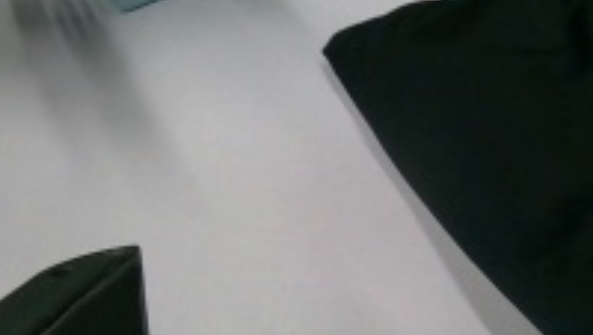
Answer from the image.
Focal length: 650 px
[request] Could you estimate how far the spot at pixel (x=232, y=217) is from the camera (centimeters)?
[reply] 25.3
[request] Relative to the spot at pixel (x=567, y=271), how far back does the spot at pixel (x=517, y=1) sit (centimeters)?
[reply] 10.5
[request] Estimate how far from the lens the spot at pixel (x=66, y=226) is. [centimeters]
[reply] 27.4
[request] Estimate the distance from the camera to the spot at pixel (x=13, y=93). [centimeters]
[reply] 35.6
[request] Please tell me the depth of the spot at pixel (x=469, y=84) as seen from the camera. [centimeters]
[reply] 25.4
